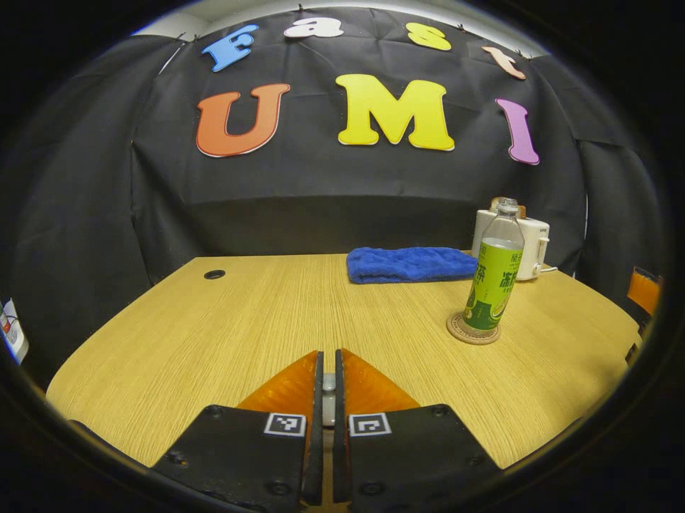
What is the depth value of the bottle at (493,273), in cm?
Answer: ~22.1 cm
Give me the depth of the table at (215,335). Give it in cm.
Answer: ~26.3 cm
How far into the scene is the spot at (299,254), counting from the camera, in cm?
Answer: ~61.8 cm
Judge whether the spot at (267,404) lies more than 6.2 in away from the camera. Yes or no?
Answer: no
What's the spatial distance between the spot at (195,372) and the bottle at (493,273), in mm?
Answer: ~364 mm
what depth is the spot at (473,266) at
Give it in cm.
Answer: ~42.9 cm
